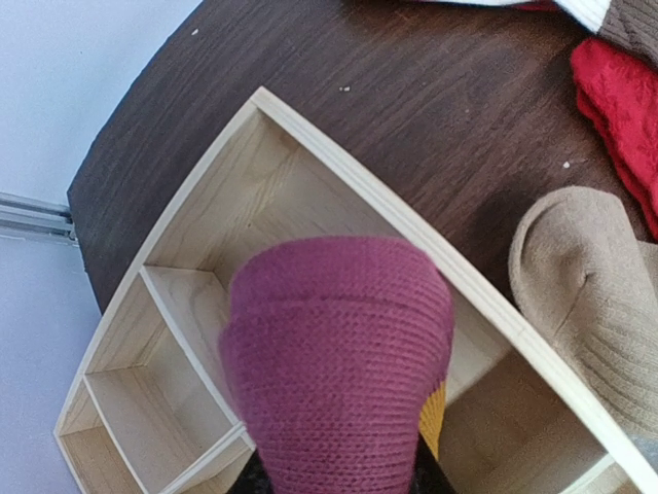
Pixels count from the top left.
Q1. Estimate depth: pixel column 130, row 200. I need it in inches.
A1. 8.7 inches

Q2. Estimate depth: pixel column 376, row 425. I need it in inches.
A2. 2.4 inches

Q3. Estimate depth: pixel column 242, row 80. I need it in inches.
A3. 7.4 inches

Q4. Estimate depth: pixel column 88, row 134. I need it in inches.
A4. 10.0 inches

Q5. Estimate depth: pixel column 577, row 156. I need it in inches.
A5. 4.6 inches

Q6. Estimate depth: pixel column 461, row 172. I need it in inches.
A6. 5.4 inches

